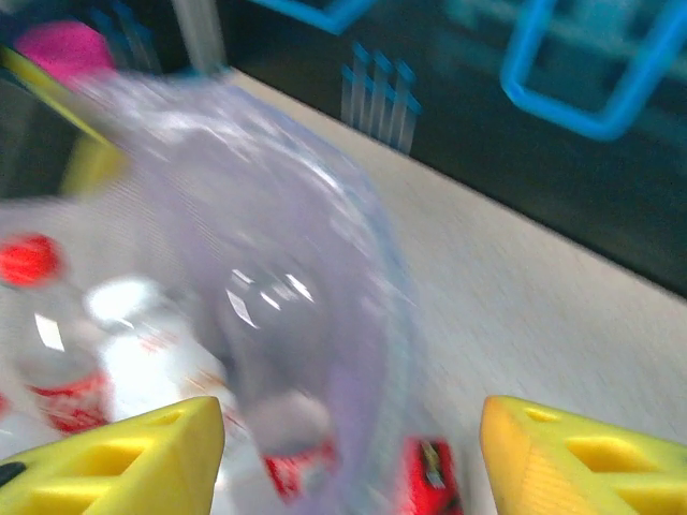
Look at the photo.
Prompt: Need to move the gripper toward the red cap near [29, 256] — which way sideways should it go?
Response: Left.

Prompt: Answer right or left: which side of the bottle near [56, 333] is the gripper on in the image?
Response: Right.

